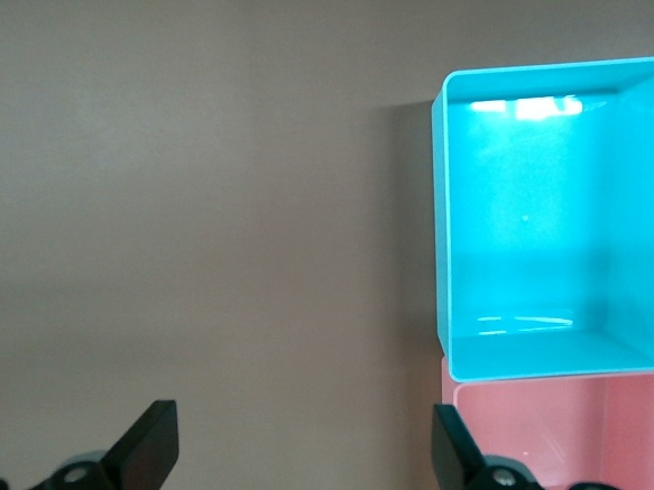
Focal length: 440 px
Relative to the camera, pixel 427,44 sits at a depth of 20 inches.
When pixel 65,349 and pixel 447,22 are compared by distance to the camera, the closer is pixel 447,22.
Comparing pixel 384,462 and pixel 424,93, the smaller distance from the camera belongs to pixel 424,93.
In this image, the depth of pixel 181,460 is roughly 24 inches.
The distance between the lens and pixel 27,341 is 23 inches.
